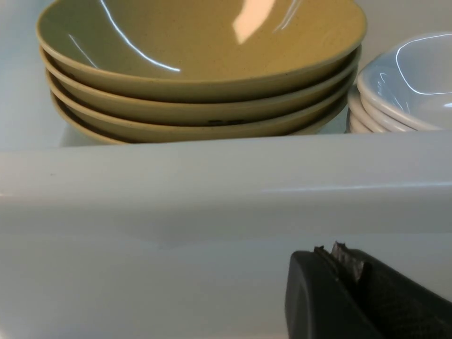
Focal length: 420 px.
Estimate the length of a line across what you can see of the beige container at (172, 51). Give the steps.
True span ≈ 17.2 cm
Opposite edges: (45, 51), (352, 51)
Span in pixels = 352 - 45 = 307 px
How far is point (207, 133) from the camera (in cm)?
23.6
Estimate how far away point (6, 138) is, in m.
0.296
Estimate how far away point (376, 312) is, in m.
0.089
